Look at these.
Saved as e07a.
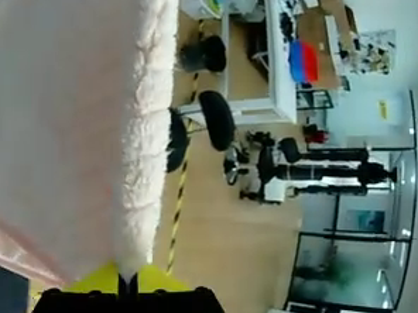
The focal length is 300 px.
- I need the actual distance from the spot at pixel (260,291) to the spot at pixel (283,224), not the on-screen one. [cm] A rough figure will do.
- 89 centimeters
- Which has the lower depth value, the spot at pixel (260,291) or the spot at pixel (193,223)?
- the spot at pixel (193,223)
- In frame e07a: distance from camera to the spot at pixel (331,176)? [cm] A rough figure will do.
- 237 centimeters
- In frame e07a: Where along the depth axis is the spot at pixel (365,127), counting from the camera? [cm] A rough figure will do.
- 400 centimeters
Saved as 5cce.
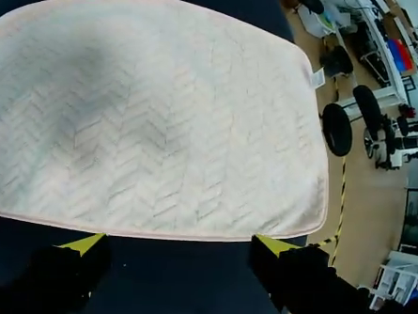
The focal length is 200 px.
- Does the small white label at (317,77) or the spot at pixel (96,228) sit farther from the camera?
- the small white label at (317,77)
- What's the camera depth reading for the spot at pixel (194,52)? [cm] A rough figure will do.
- 25 centimeters
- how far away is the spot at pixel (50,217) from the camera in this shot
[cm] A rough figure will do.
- 16 centimeters
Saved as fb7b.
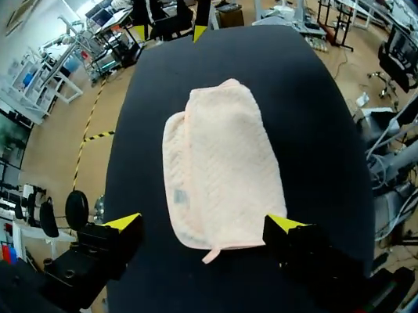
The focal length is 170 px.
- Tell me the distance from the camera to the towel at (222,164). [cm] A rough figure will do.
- 32 centimeters
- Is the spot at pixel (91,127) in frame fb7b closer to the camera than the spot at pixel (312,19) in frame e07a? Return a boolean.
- true
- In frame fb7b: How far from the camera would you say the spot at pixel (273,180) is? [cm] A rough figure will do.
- 28 centimeters
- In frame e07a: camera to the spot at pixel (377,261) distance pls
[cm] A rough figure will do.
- 356 centimeters
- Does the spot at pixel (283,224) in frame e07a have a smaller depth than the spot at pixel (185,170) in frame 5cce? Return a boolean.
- false
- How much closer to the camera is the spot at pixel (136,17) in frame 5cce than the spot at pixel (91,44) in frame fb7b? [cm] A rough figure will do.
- 130 centimeters
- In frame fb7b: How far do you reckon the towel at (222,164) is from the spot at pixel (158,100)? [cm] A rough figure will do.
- 27 centimeters
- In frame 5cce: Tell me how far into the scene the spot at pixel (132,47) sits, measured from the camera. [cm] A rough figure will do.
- 22 centimeters
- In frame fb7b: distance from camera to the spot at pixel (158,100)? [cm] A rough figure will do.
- 44 centimeters
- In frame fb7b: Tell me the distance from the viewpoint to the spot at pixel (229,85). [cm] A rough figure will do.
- 36 centimeters
